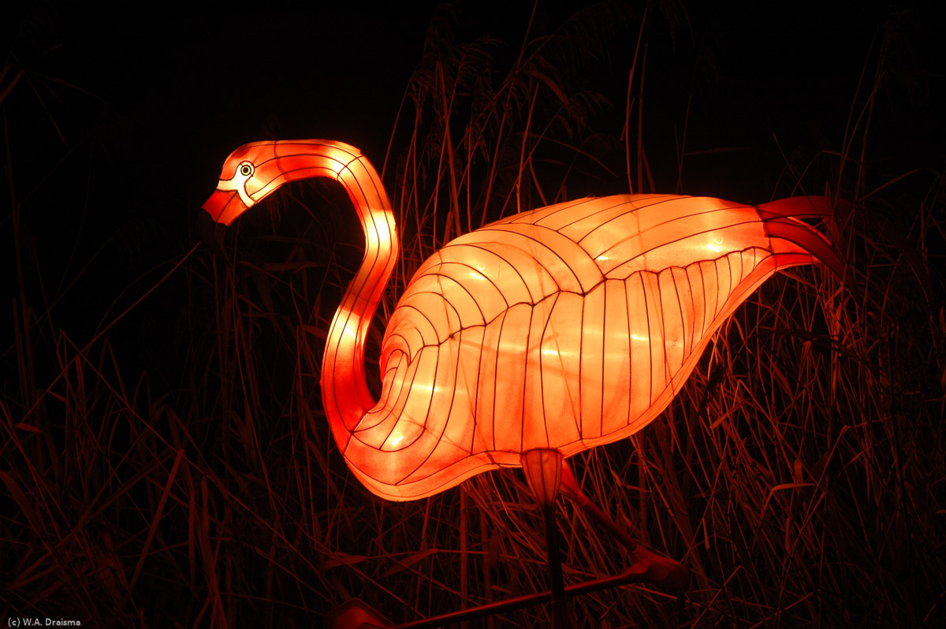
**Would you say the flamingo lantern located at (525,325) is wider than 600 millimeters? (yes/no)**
yes

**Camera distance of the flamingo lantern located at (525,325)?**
About 94.7 inches.

